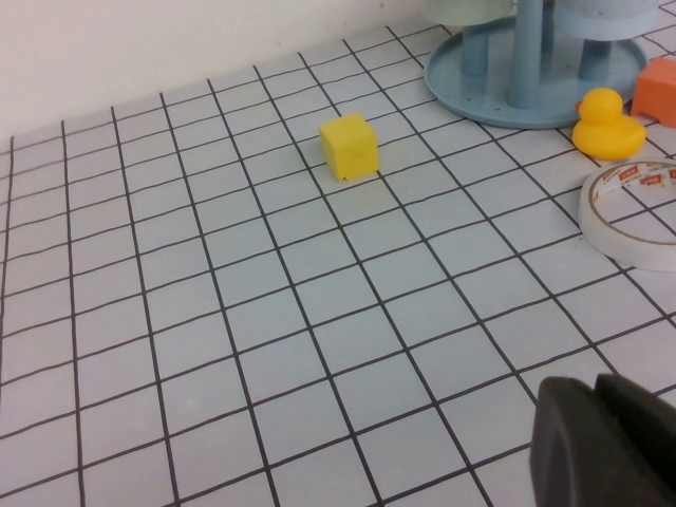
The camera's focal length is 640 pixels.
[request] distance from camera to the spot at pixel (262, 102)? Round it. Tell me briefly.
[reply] Around 24 inches.
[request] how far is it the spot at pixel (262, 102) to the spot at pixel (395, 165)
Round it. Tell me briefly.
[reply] Somewhere around 7 inches.
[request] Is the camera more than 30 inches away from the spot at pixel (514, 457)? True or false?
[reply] False
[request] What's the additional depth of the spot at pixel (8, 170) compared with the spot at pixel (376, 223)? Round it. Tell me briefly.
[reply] 4 inches farther.
